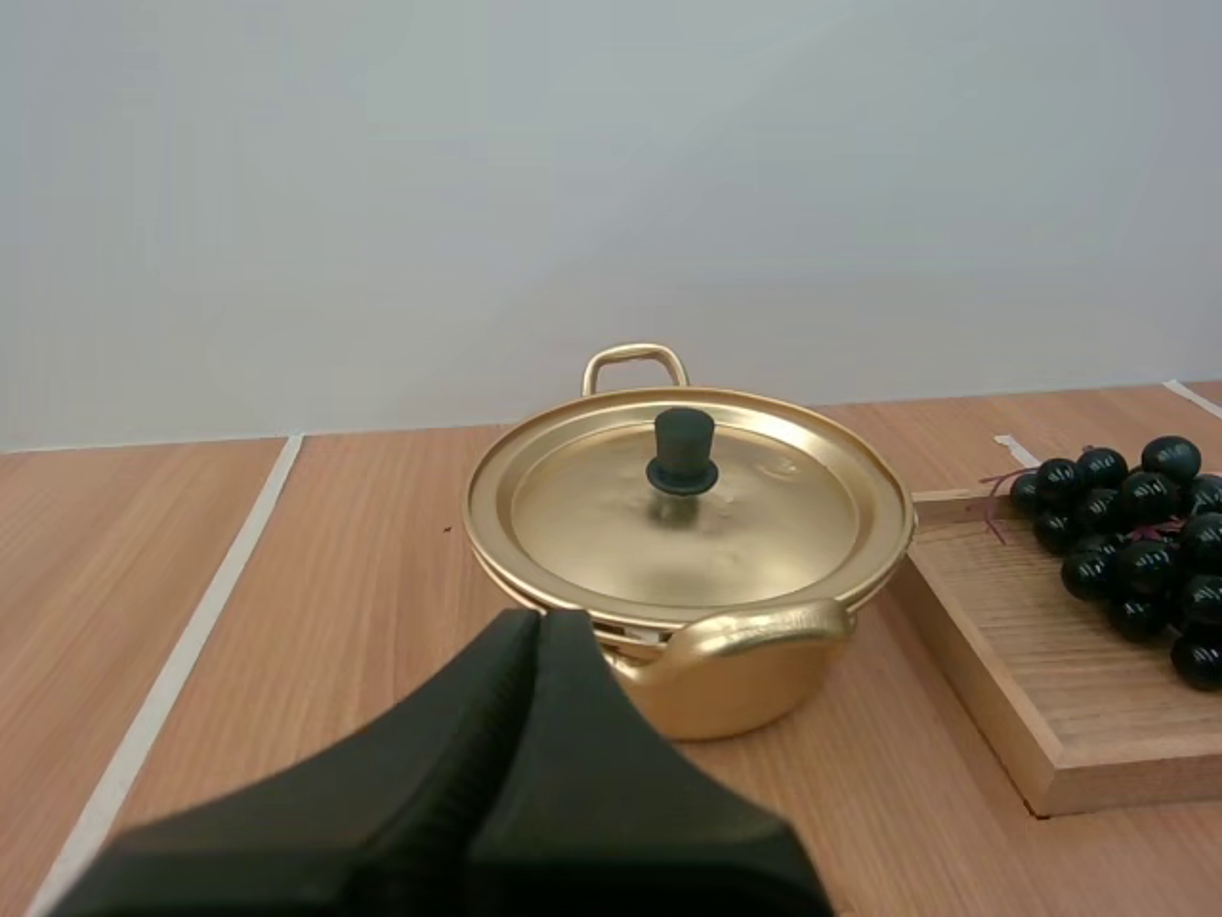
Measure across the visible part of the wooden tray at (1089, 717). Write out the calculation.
Real size: about 15.7 cm
Edge pixels: (958, 491), (1157, 802)
Size in pixels = sqrt((1157 - 958)^2 + (802 - 491)^2) = 369 px
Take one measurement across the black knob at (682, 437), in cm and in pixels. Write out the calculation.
Real size: about 3.3 cm
Edge pixels: (682, 407), (682, 495)
Size in pixels = 495 - 407 = 88 px
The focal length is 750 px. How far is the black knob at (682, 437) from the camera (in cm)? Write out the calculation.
Distance from the camera = focal length * real size / size in pixels = 750 * 3.3 / 88 = 28.1 cm
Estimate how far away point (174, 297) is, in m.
0.426
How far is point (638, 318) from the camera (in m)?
0.464
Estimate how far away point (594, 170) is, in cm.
41.6
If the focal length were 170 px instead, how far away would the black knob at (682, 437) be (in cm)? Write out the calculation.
Distance from the camera = focal length * real size / size in pixels = 170 * 3.3 / 88 = 6.4 cm
